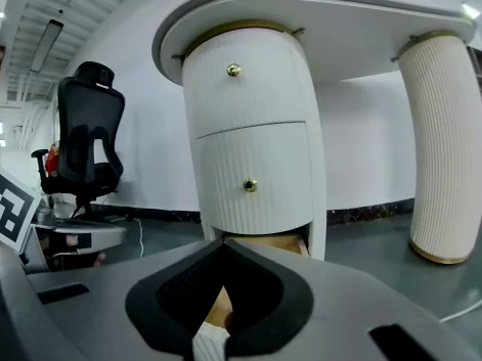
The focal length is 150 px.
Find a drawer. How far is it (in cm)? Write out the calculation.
Pixel: (272, 154)
Edge pixels: (248, 128), (261, 234)
Size in pixels = √((261 - 248)² + (234 - 128)²) = 107 px
True size ≈ 21.1 cm
Distance = focal length × true size / size in pixels = 150 × 21.1 / 107 = 29.6 cm
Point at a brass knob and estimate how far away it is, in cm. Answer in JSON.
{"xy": [233, 70], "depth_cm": 26.5}
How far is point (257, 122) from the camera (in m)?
0.282
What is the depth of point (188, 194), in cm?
97.0
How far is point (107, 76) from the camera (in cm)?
81.3
